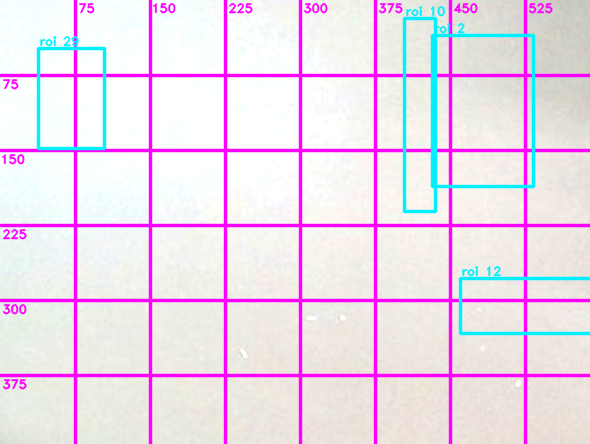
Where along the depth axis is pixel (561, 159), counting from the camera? 55.1 cm.
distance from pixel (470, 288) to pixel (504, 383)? 7.1 cm.
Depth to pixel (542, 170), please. 55.3 cm.
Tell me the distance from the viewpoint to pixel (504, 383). 55.2 cm.
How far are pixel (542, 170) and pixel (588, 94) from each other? 6.1 cm.
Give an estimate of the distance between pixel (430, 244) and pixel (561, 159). 10.7 cm.
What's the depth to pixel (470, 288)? 55.9 cm.
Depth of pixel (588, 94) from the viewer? 55.0 cm.
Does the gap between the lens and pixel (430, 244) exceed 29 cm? Yes.
